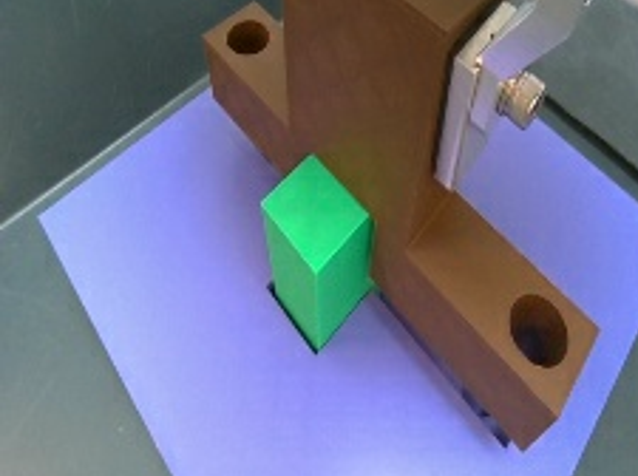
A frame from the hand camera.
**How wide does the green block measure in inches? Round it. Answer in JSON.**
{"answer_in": 2}

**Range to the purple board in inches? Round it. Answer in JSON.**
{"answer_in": 7}

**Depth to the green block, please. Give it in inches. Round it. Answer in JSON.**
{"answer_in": 6}

